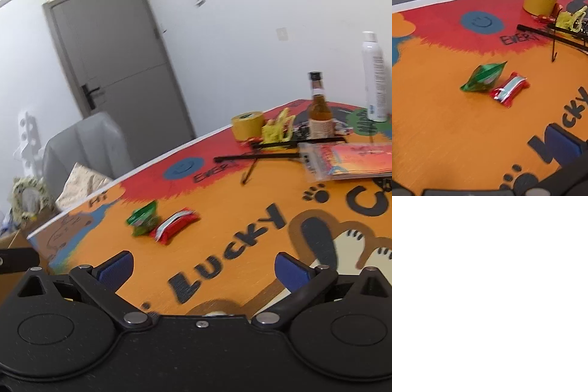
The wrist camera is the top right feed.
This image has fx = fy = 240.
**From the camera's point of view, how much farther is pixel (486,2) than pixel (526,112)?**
Around 8.3 inches deeper.

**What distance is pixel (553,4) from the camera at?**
About 21.4 inches from the camera.

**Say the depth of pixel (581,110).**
That's 14.6 inches.

